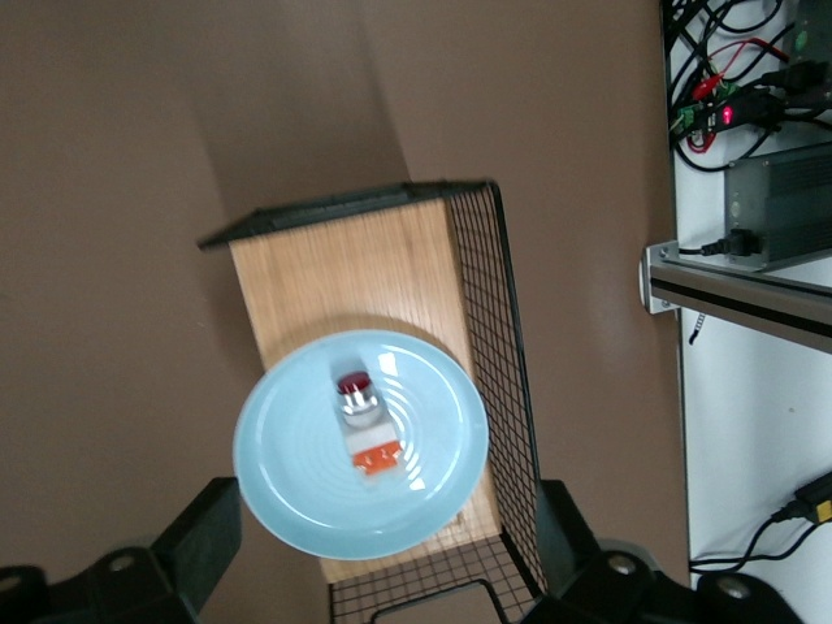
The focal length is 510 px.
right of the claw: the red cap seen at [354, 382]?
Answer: no
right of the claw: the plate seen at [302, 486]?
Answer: no
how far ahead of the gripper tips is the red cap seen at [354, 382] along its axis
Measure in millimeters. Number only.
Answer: 190
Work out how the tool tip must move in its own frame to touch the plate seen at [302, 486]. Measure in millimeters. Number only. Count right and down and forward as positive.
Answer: [-79, 83, 206]
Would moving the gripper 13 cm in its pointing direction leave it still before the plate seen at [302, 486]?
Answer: yes
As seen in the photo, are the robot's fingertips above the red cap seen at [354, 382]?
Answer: no
